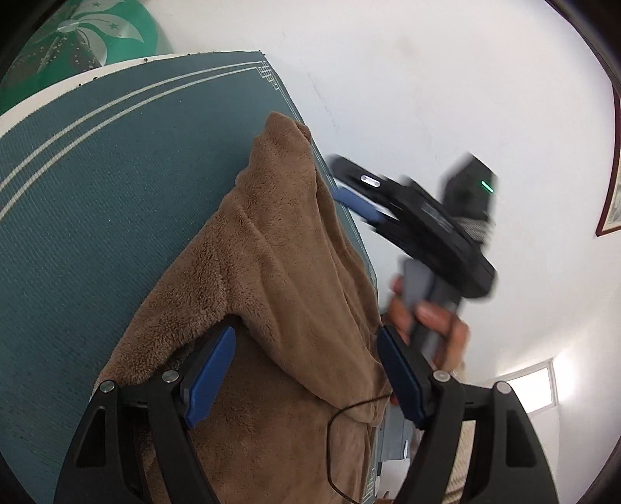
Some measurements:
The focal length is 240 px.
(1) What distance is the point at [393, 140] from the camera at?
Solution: 47.1 centimetres
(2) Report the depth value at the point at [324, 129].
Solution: 48.0 centimetres
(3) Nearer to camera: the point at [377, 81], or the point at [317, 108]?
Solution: the point at [377, 81]
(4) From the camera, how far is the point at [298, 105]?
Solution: 44.2 centimetres
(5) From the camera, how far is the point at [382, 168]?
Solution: 52.9 centimetres
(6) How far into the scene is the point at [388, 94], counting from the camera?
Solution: 39.2 centimetres
